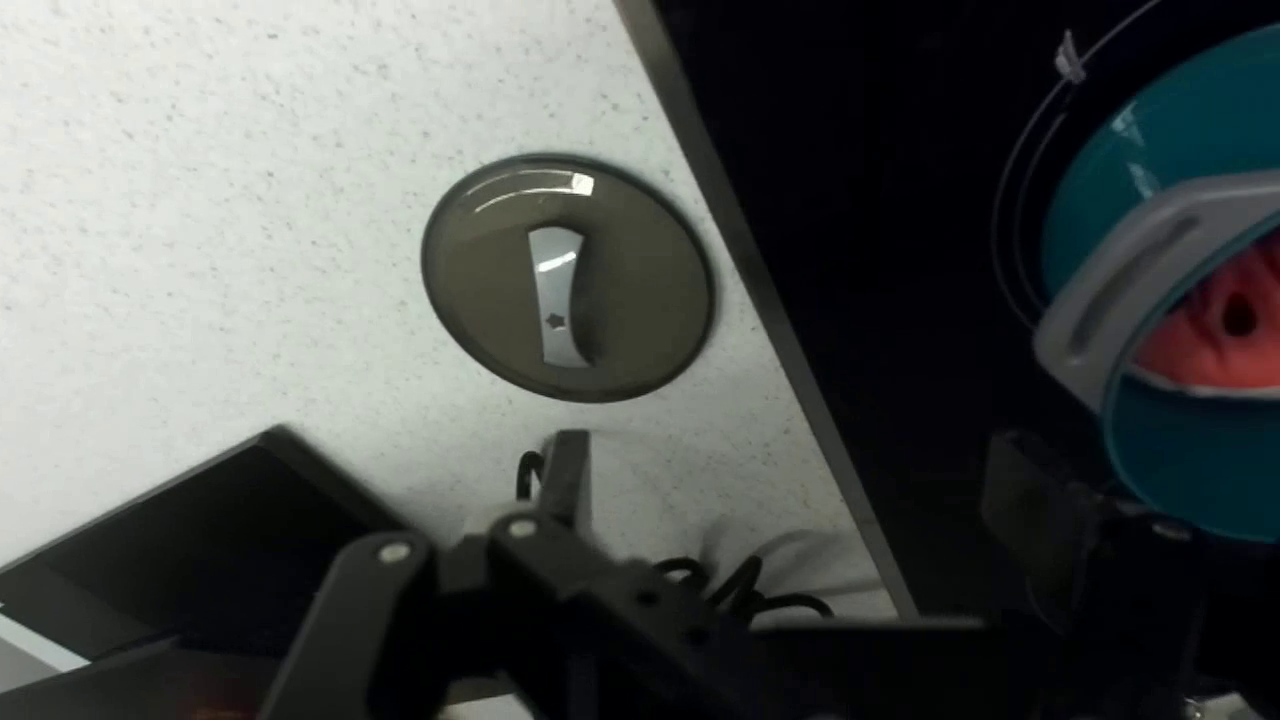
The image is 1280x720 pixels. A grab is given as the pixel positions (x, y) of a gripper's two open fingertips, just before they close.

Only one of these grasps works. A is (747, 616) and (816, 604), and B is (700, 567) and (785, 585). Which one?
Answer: B

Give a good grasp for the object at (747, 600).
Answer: [[716, 581], [788, 568]]

